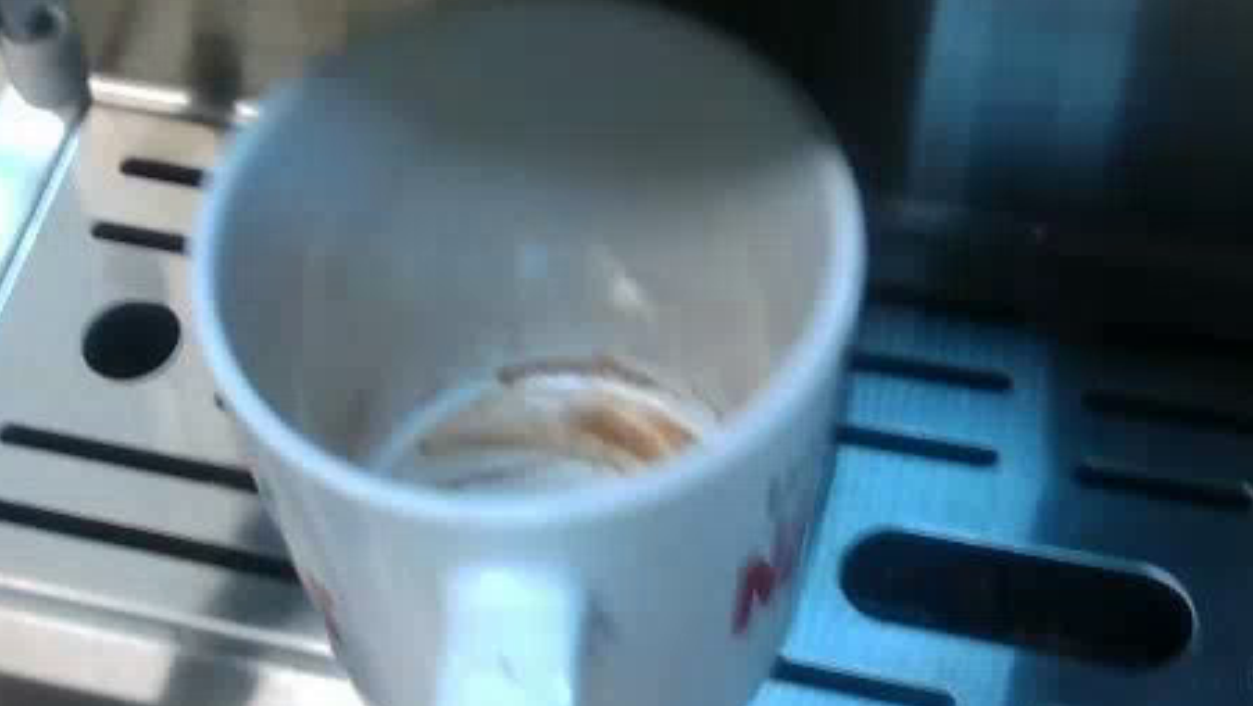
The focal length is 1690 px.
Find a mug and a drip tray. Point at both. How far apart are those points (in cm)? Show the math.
Mug: at (576, 198), depth ≈ 25.0 cm
Drip tray: at (1082, 621), depth ≈ 28.2 cm
Offset in the image plane ≈ 10.5 cm
Depth offset = 28.2 - 25.0 = 3.2 cm
Straight-line distance = √(offset in the image plane² + depth offset²) = √(10.5² + 3.2²) = 11.0 cm
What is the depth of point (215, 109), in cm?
33.5
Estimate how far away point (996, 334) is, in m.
0.305
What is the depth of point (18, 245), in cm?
33.2
